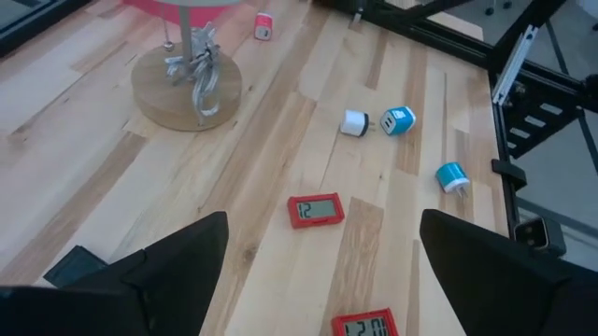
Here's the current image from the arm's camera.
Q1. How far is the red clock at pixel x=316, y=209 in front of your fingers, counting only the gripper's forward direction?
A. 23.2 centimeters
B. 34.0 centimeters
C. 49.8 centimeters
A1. A

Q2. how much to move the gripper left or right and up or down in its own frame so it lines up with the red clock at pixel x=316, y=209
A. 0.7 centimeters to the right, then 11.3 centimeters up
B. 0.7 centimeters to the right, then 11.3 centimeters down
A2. B

